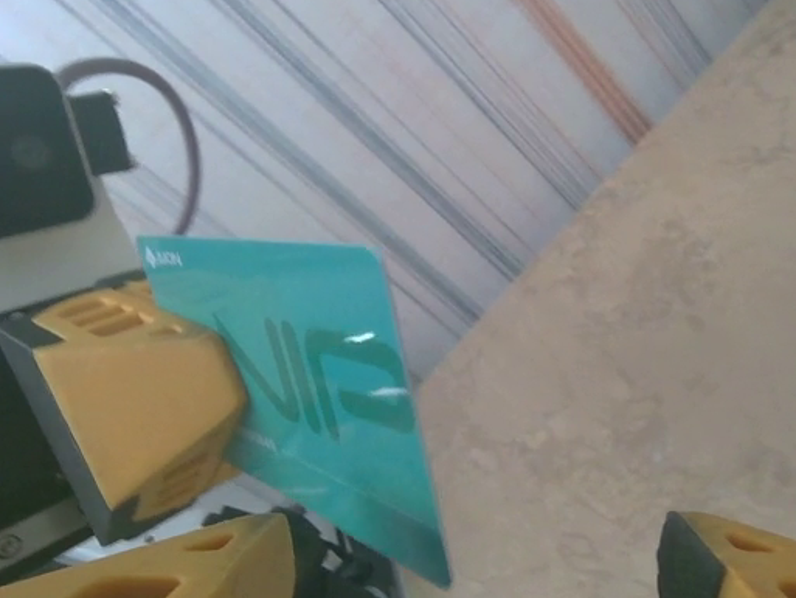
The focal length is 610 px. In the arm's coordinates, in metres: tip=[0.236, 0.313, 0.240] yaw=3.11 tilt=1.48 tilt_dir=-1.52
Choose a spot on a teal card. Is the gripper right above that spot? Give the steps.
Teal card: pixel (317, 396)
Where the gripper would land: (478, 541)
Gap right in the image: about -0.010 m
Gap up in the image: about 0.017 m
Image right, in the arm's axes = (cos(yaw), sin(yaw)) = (cos(3.11), sin(3.11)) = (-1.000, 0.032)
Image up, in the arm's axes = (-sin(yaw), cos(yaw)) = (-0.032, -1.000)
Move = gap right * image right + gap up * image up = -0.010 * (-1.000, 0.032) + 0.017 * (-0.032, -1.000) = (0.009, -0.017) m
Goal = tip + move = (0.236, 0.313) + (0.009, -0.017) = (0.245, 0.296) m
Distance to move = sqrt(0.009^2 + (-0.017)^2) = 0.019 m
Lined up (within 0.02 m)? 0.019 < 0.02, so yes
